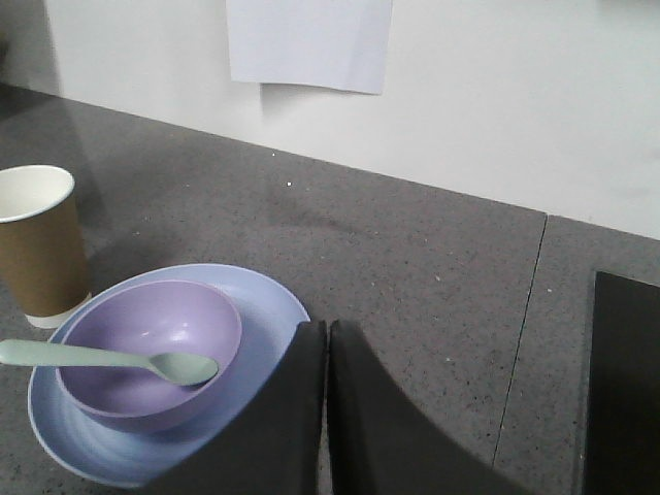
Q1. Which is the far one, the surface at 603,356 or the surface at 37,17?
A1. The surface at 37,17.

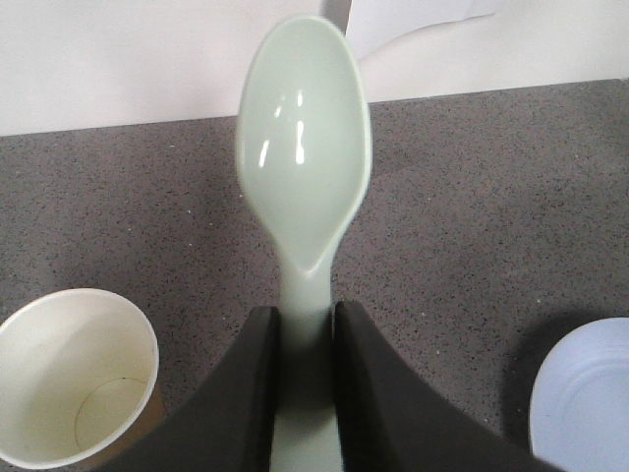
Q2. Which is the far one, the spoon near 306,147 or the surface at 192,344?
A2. The surface at 192,344.

